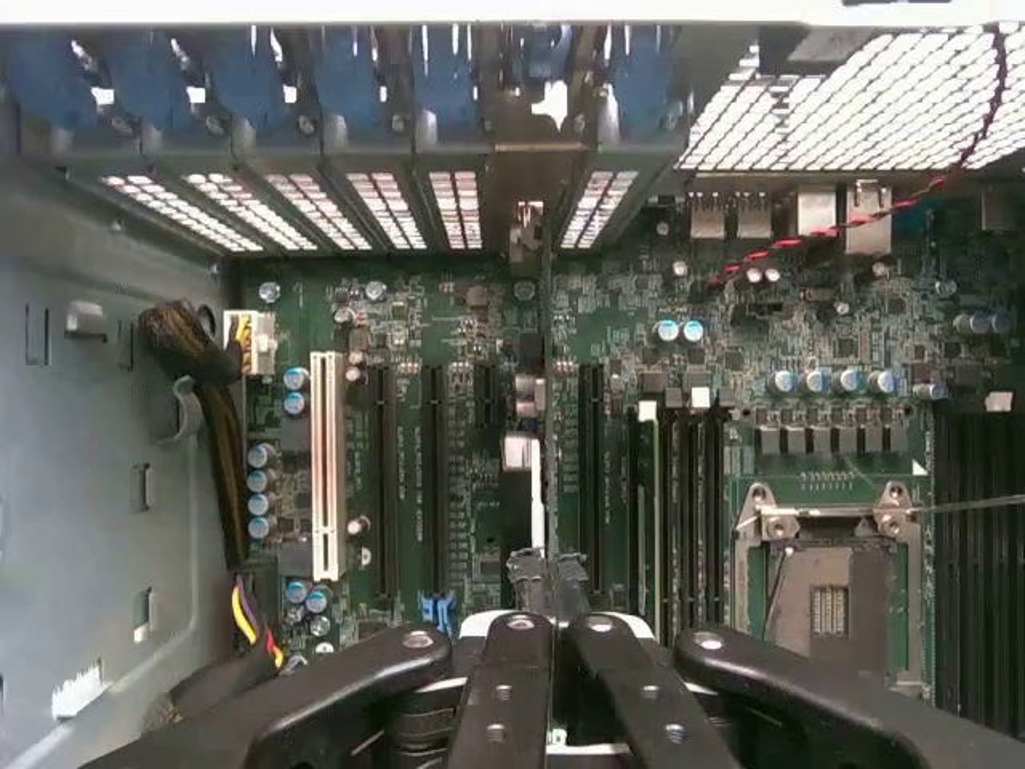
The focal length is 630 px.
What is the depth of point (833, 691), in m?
0.09
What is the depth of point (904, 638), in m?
0.25
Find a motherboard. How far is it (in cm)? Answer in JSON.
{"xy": [734, 423], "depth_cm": 25.2}
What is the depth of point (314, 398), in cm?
23.6
